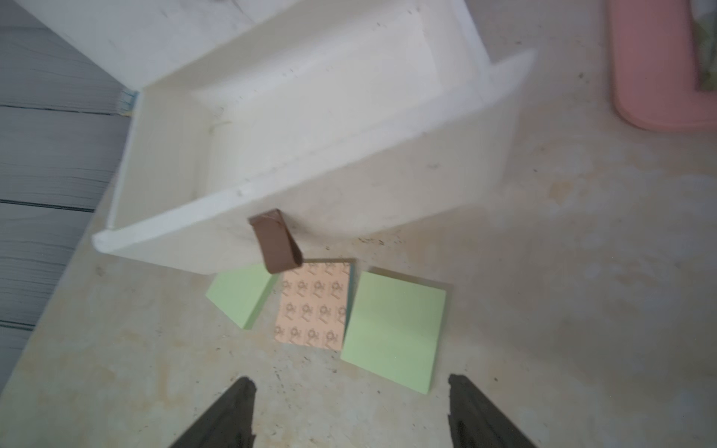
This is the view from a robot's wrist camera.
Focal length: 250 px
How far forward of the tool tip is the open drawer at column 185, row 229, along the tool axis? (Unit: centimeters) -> 6.5 cm
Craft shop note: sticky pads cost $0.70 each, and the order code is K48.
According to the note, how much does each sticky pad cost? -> Each sticky pad costs $0.70.
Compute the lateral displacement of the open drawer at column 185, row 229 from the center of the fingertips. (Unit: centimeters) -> 9.6 cm left
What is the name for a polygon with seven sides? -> A heptagon
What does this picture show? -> An open, empty white drawer with a brown handle juts out above a worn pale surface, with flat green and patterned pink squares near it and part of a pink item in the corner.
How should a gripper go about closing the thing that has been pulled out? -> Push its front gently inward
